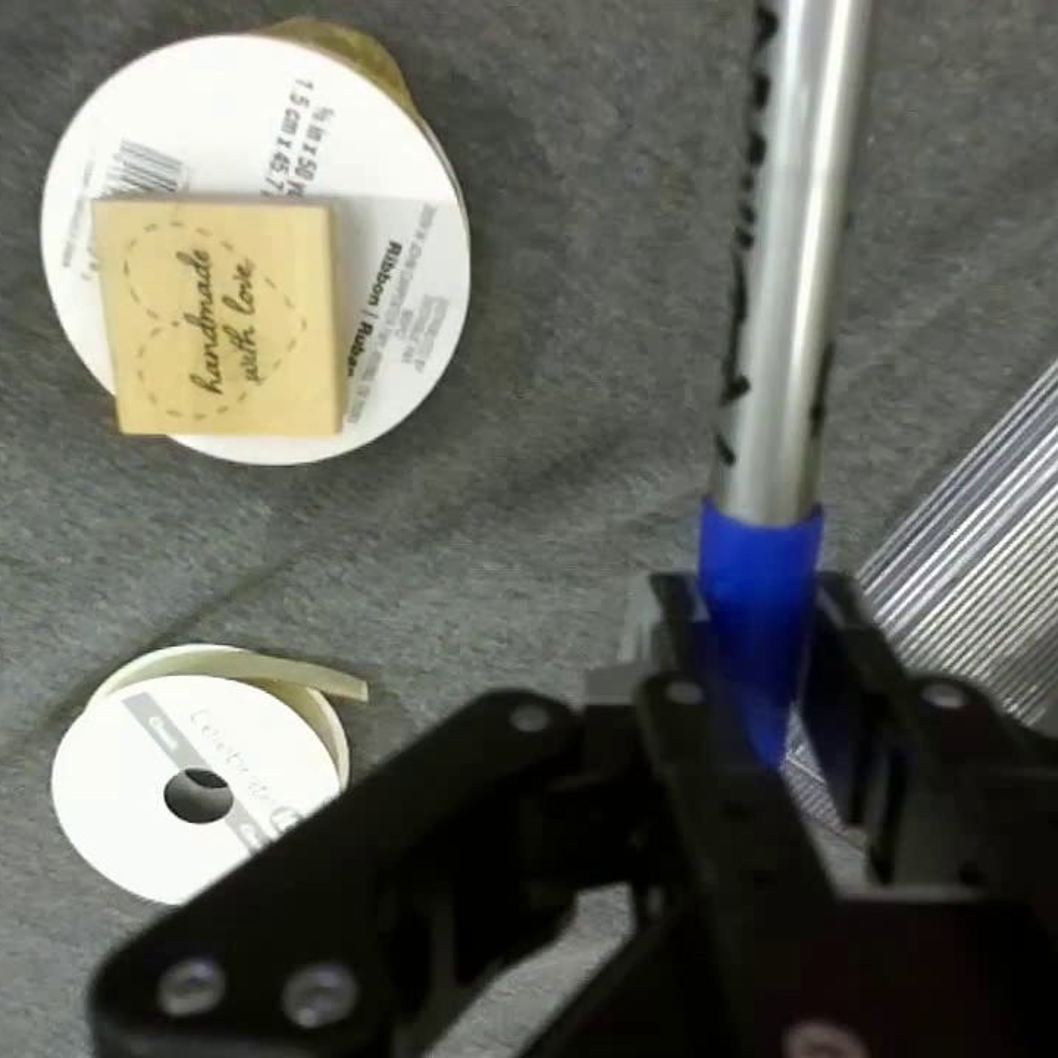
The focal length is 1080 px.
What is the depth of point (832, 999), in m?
0.073
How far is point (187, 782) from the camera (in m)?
0.314
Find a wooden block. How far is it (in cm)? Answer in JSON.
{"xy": [222, 316], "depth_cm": 23.5}
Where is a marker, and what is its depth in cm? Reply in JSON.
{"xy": [795, 265], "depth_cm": 13.6}
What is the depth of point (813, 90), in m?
0.127
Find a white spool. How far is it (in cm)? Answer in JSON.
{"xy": [406, 281], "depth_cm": 25.9}
